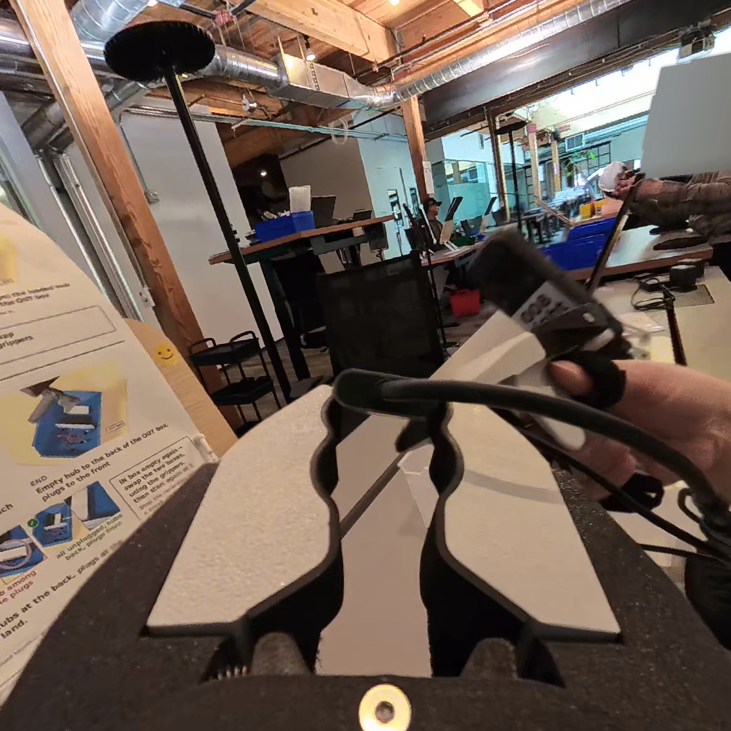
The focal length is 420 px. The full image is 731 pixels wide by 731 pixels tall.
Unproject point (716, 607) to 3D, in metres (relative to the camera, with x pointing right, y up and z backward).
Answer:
(0.287, -0.199, -0.300)

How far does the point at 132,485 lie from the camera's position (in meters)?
0.374

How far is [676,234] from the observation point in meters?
2.033

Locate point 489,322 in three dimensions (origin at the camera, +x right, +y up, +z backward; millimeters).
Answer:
(497, 146, -1649)

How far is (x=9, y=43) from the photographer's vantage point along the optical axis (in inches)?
104.65

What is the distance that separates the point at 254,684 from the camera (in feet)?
0.157

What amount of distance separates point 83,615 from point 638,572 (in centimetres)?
8.8

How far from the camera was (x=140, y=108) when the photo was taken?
4936 millimetres

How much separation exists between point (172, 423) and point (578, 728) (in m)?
0.438

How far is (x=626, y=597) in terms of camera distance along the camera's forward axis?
0.195ft

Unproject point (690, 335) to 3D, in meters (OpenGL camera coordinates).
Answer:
(0.796, 0.063, -0.990)

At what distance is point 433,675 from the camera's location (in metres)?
0.326

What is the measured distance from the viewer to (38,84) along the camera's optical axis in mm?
3702

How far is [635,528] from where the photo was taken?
0.403 metres
